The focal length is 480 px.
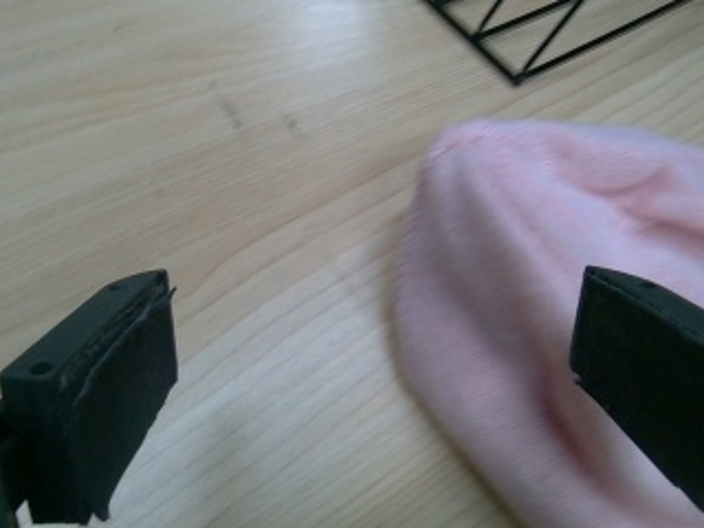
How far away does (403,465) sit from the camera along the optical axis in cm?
14.8

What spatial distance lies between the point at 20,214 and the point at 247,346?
10.0 cm

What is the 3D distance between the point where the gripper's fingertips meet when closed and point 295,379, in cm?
5.6

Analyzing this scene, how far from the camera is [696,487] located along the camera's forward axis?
72 mm

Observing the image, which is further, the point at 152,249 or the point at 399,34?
the point at 399,34

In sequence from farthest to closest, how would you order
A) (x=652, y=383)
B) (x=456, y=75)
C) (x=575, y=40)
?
(x=575, y=40)
(x=456, y=75)
(x=652, y=383)

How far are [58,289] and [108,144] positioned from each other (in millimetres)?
65

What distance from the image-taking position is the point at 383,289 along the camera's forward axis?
0.174m

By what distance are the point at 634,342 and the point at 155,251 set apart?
14.8 cm

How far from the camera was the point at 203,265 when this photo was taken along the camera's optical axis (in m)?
0.170

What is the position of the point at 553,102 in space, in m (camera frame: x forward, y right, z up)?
(0.228, 0.093, 0.075)

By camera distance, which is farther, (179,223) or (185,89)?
(185,89)

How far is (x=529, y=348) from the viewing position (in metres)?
0.158

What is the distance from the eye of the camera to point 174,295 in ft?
0.536

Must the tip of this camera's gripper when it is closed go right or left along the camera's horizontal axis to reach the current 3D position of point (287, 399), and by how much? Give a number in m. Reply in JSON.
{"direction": "left", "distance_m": 0.024}

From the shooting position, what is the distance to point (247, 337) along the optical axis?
160 millimetres

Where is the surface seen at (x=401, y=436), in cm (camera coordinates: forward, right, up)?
(15.2, 1.5, -5.5)

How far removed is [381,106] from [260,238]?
3.37 inches

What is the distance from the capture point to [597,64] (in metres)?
0.243

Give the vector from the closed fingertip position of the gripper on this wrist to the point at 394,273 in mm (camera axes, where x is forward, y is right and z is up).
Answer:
(64, 13, 4)

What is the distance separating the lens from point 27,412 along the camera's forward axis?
0.059m

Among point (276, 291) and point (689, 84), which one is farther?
point (689, 84)

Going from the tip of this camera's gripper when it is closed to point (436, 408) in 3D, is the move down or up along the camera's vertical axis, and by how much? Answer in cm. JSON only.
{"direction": "down", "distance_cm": 3.9}

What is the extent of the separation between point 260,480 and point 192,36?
19.6 cm

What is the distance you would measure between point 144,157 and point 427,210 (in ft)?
0.376

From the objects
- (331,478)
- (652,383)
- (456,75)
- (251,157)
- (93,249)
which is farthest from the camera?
(456,75)

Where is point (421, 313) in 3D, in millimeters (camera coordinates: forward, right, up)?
(171, 24, -17)
